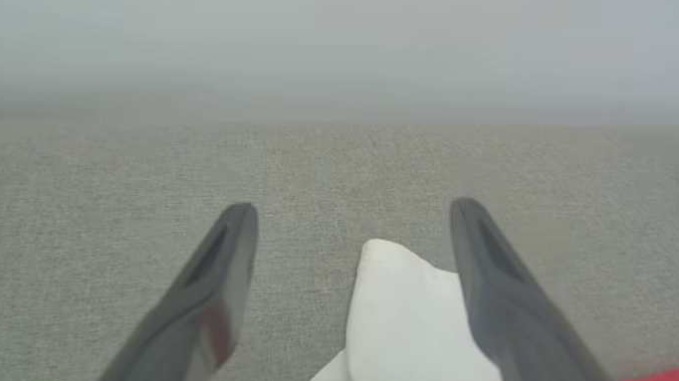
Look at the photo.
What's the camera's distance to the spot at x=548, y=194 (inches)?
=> Approx. 13.9 in.
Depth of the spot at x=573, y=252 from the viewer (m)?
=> Approx. 0.315 m.
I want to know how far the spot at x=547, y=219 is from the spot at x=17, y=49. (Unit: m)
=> Approx. 0.472 m.
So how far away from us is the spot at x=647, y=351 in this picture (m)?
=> Approx. 0.271 m.
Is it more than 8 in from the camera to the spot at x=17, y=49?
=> Yes.
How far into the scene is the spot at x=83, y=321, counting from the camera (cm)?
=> Approx. 24.4 cm.
